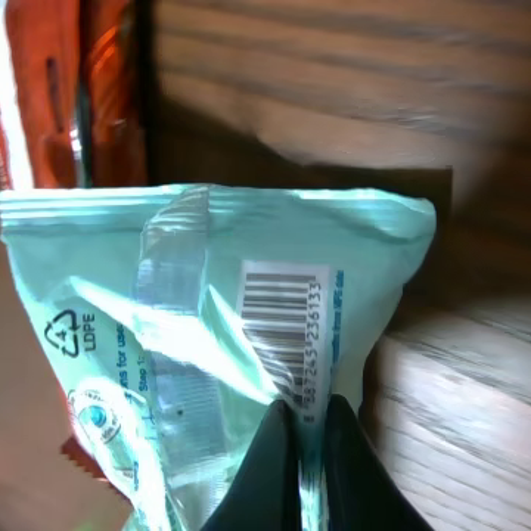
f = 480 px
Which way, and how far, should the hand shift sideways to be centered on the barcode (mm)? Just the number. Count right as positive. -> -3
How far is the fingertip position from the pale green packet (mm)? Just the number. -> 35
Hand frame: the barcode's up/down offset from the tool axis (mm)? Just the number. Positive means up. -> 31
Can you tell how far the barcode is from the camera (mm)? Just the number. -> 81
